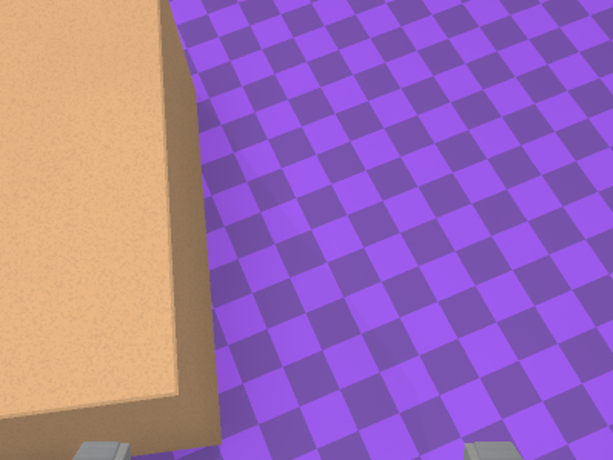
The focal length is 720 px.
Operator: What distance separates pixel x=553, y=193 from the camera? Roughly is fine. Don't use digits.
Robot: Thirty-one centimetres.
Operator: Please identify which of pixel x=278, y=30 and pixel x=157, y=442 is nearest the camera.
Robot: Pixel x=157, y=442.
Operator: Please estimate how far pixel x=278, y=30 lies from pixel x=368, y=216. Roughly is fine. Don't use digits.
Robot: Eleven centimetres.
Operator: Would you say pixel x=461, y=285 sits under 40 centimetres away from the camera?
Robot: Yes.
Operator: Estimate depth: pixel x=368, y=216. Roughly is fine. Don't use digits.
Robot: Thirty-one centimetres.
